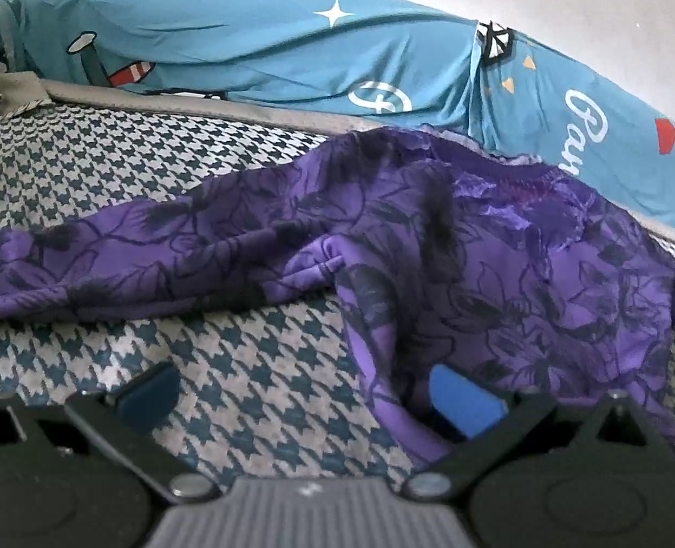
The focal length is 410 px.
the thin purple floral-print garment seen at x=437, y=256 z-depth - 31.7 cm
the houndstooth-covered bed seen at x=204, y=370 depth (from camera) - 21.8 cm
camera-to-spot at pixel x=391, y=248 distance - 29.1 cm
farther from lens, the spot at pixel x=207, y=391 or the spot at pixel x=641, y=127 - The spot at pixel x=641, y=127
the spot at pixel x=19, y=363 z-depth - 18.4 cm
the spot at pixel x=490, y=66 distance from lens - 43.5 cm
